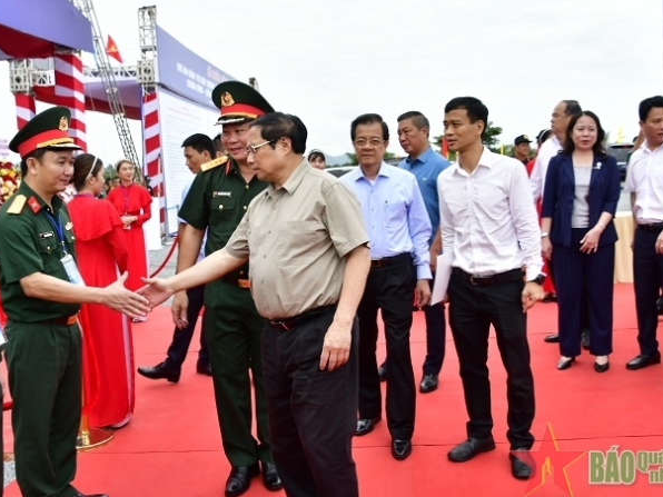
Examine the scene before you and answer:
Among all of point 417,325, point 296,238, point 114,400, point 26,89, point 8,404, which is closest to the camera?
point 296,238

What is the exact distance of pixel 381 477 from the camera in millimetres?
3092

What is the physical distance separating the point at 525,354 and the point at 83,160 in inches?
111

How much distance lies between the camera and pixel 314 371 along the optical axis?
7.56ft

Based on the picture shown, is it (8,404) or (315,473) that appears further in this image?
(8,404)

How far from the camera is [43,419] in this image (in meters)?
2.64

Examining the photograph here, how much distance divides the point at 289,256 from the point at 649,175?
10.0ft

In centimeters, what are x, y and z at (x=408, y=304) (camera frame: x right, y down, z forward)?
(41, 29, 338)

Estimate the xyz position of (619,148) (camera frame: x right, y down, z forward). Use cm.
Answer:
(916, -320, 2039)

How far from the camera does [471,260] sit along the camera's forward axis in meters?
3.10

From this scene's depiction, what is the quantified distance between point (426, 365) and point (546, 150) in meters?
2.32

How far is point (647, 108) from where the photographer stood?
13.6ft

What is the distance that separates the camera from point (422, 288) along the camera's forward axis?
3.50 metres

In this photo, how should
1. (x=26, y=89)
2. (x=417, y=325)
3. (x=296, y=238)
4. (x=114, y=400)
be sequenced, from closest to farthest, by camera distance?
1. (x=296, y=238)
2. (x=114, y=400)
3. (x=417, y=325)
4. (x=26, y=89)

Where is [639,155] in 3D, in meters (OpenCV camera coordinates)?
(2.13, -0.65, 4.43)

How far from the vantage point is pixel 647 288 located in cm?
443

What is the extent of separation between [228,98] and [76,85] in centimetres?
535

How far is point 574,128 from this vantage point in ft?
14.2

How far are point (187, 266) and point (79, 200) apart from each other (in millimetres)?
954

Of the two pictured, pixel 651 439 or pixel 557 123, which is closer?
pixel 651 439

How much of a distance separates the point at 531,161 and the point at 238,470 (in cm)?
572

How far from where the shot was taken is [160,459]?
11.2 feet

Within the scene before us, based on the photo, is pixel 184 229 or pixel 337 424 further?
pixel 184 229
